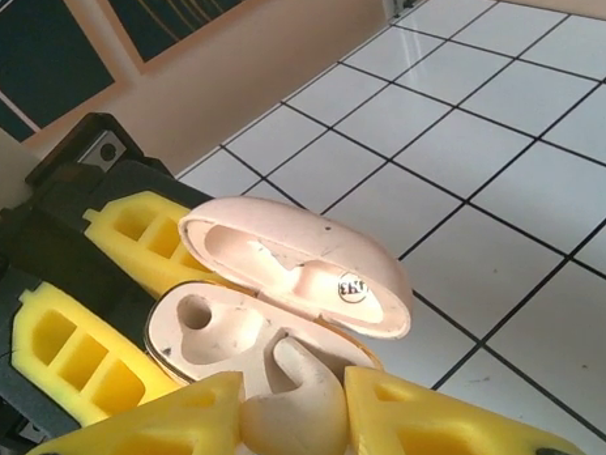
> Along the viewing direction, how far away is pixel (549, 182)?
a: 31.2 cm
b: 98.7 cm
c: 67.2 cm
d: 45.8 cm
d: 45.8 cm
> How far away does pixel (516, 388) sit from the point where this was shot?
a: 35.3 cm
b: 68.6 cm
a: 35.3 cm
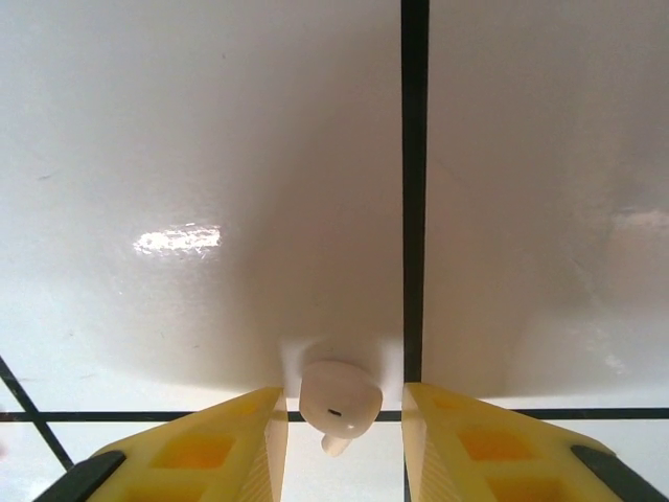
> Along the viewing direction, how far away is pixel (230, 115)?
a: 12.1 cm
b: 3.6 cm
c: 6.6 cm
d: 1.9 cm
c: 6.6 cm
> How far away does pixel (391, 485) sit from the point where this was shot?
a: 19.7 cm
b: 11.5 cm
b: 11.5 cm
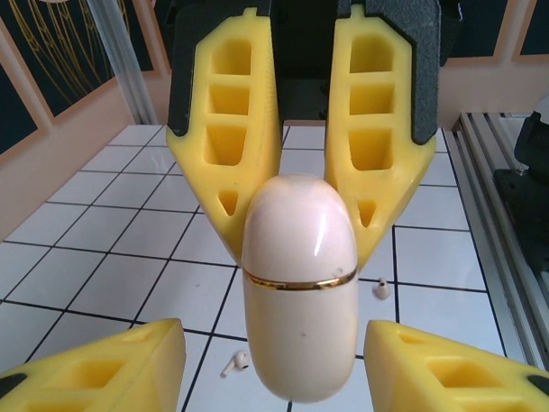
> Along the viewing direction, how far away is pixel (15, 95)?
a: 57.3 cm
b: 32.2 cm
a: 57.3 cm
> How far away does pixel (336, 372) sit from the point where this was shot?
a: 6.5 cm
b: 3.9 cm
a: 6.5 cm
